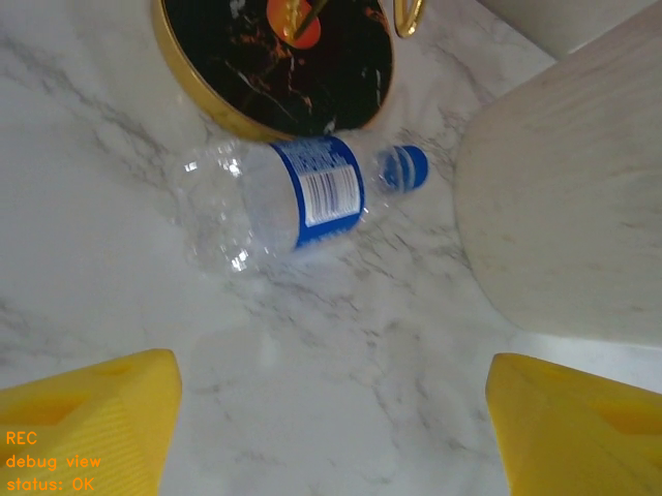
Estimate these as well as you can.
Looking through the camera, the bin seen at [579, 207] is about 23.8 centimeters away.
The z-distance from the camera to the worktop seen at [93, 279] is 19.0 centimeters.
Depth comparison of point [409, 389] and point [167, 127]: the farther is point [409, 389].
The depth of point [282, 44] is 23.6 centimeters.
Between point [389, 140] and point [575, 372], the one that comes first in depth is point [575, 372].
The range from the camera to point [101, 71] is 20.4 centimeters.
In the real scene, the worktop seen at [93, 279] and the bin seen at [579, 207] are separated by 26.7 centimeters, point to point.
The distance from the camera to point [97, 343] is 18.8 centimeters.
